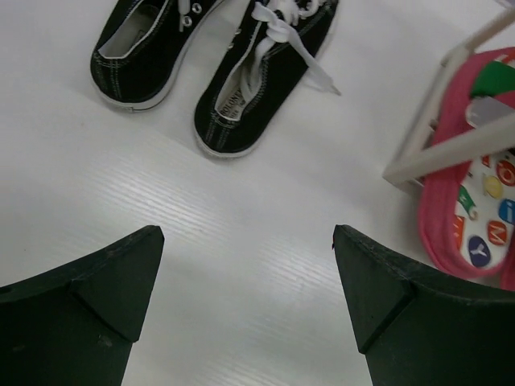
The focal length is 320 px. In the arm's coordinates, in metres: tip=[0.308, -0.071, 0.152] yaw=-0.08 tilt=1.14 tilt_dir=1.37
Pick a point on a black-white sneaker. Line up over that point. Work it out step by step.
Black-white sneaker: pixel (147, 35)
Going straight down, the gripper lands at: (213, 251)
Offset right in the image ~ -0.061 m
Offset up in the image ~ 0.151 m
Image right, in the arm's axes = (cos(yaw), sin(yaw)) = (cos(-0.08), sin(-0.08)) = (0.997, -0.080)
Image up, in the arm's axes = (-sin(yaw), cos(yaw)) = (0.080, 0.997)
Move = offset right * image right + offset up * image up = -0.061 * (0.997, -0.080) + 0.151 * (0.080, 0.997) = (-0.049, 0.155) m
Goal = tip + move = (0.308, -0.071) + (-0.049, 0.155) = (0.259, 0.084) m
Length of the move = sqrt((-0.049)**2 + 0.155**2) = 0.163 m
Already lined up (within 0.02 m)? 0.163 >= 0.02, so no
